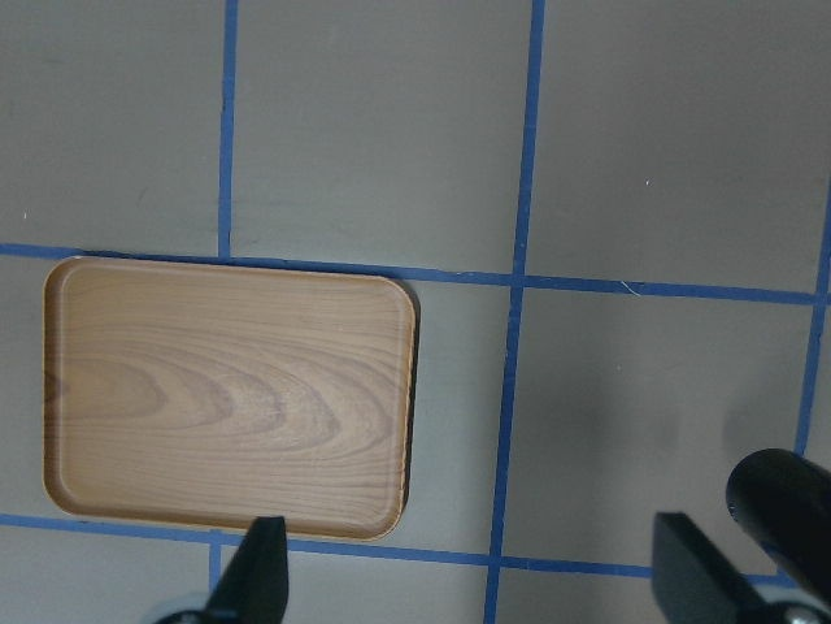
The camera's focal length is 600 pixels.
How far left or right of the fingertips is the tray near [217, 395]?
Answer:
0.186 meters to the left
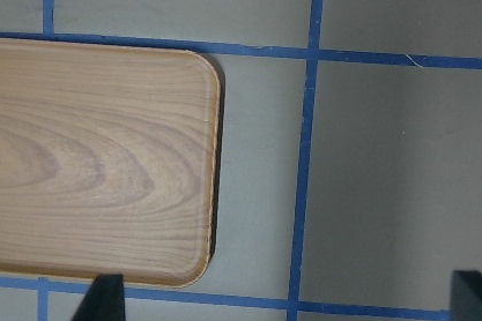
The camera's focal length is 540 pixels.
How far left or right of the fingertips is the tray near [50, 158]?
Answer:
0.196 meters to the left
